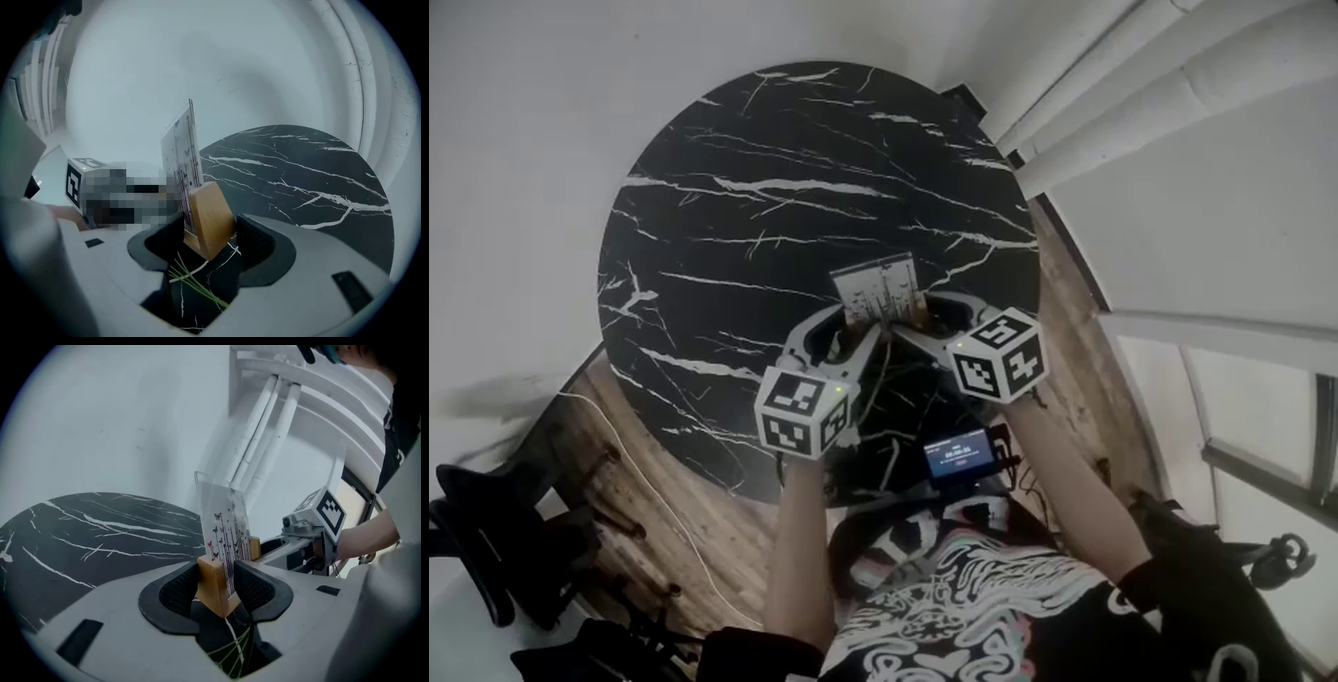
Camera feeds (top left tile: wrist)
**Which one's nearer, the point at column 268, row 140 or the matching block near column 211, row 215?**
the matching block near column 211, row 215

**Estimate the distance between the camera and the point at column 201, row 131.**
578 mm

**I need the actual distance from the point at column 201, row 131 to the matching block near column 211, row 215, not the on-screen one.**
565 mm

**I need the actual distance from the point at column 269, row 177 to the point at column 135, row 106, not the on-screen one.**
838 mm

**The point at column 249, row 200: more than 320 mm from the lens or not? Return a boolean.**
false

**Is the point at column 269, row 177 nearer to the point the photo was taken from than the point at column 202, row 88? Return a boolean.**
true

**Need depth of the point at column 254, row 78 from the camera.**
359 mm

